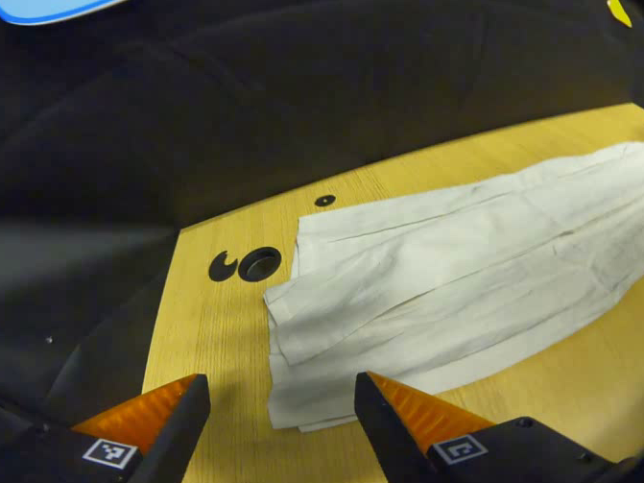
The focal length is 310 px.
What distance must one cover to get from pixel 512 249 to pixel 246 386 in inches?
11.12

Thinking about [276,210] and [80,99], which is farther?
[276,210]

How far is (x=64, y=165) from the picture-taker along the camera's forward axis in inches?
10.05

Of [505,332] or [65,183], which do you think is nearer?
[505,332]

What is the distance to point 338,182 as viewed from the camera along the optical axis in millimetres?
421

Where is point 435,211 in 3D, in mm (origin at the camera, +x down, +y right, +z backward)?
(-37, 126, -323)

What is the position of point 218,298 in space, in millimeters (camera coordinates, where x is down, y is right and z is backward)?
(72, -114, -322)

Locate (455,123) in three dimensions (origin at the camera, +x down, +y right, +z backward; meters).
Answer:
(-0.185, 0.193, -0.374)

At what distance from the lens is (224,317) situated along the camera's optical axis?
0.298 meters

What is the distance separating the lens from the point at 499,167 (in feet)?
1.167

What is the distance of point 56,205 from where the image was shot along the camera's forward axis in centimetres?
29.6

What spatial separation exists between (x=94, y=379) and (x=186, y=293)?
32.8 centimetres

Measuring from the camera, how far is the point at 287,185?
0.419m

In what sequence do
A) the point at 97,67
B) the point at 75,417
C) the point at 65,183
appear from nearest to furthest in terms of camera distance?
1. the point at 97,67
2. the point at 65,183
3. the point at 75,417

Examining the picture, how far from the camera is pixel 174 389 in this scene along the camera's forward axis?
11.7cm

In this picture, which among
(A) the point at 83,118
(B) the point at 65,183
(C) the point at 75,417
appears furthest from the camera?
(C) the point at 75,417

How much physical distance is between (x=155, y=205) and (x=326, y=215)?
235 mm

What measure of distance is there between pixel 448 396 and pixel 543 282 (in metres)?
0.140

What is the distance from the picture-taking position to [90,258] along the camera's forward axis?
372mm

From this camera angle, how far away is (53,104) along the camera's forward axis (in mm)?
188

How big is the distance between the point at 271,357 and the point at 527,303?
228 millimetres

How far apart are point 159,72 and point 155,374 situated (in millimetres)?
341
